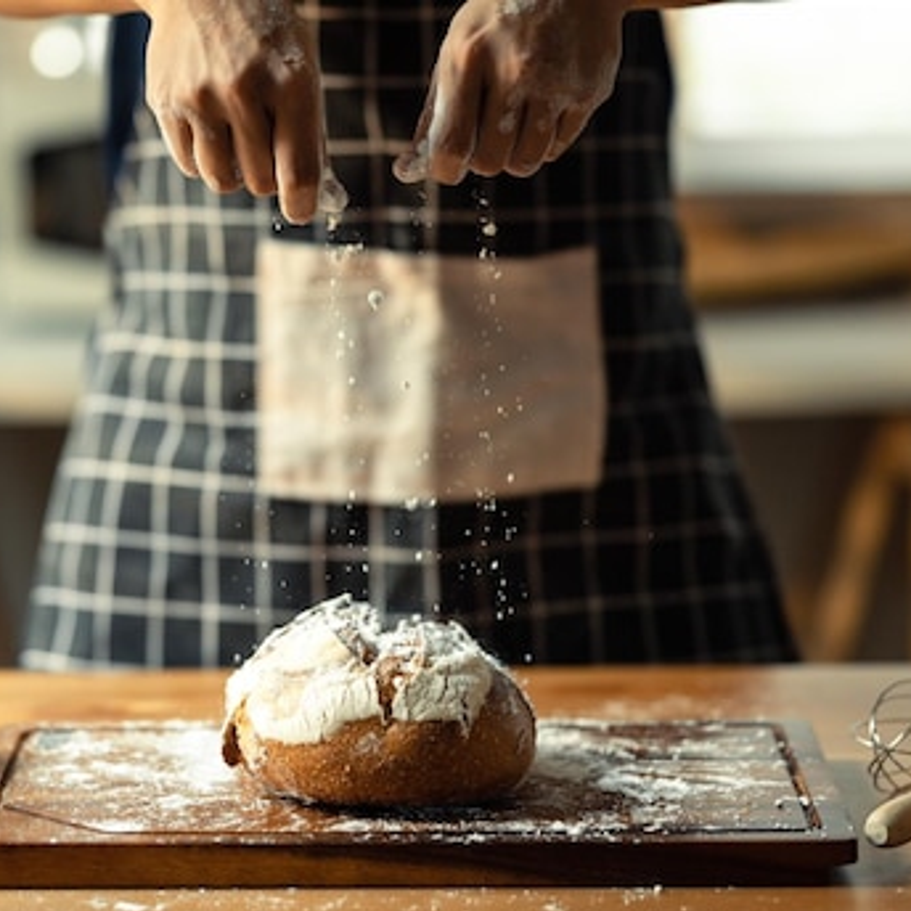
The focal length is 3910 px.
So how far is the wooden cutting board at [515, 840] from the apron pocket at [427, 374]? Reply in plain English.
A straight line from the wooden cutting board at [515, 840] to the apron pocket at [427, 374] would be 0.53 metres long.
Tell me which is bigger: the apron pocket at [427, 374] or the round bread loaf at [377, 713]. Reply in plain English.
When sizing up the apron pocket at [427, 374] and the round bread loaf at [377, 713], the larger one is the apron pocket.
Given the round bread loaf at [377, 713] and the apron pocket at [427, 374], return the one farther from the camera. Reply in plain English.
Seen from the camera, of the round bread loaf at [377, 713] and the apron pocket at [427, 374] the further one is the apron pocket.
